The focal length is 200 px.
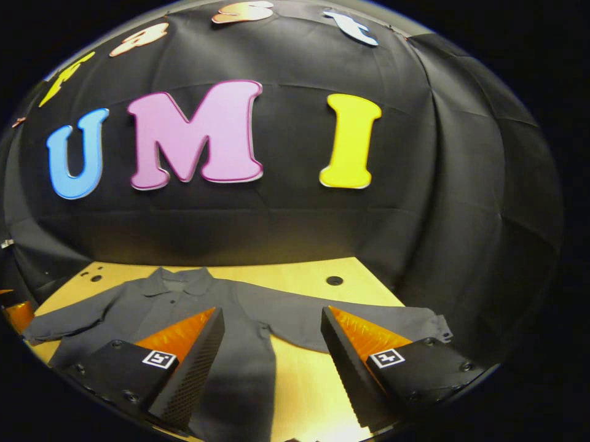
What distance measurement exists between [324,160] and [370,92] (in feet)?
1.03

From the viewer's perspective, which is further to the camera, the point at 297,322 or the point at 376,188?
the point at 376,188

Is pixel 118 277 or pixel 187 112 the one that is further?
pixel 118 277

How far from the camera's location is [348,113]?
46.2cm

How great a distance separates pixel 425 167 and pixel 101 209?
1.13m

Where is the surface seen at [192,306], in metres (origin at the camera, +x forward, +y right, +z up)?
(0.389, -0.244, -0.237)

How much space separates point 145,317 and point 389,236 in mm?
813

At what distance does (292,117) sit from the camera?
1.430 feet

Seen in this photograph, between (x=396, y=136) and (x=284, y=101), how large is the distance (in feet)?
1.23

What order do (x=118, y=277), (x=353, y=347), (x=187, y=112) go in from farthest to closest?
(x=118, y=277) > (x=187, y=112) > (x=353, y=347)

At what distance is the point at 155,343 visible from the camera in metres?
0.07

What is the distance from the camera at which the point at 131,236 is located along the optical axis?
46.7cm

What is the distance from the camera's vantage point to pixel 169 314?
349 mm

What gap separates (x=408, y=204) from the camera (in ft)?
2.08

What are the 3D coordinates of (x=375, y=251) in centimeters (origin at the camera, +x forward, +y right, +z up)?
(69.0, 30.7, -12.6)

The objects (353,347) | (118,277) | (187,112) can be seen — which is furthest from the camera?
(118,277)

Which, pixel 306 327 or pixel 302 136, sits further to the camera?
pixel 302 136

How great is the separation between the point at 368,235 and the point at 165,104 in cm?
78.1

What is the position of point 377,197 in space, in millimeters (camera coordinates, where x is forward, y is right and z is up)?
(600, 270, 87)

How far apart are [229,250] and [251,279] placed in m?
0.12

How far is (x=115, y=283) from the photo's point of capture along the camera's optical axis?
40.9cm

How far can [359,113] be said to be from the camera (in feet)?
1.54

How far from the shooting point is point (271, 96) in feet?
1.31
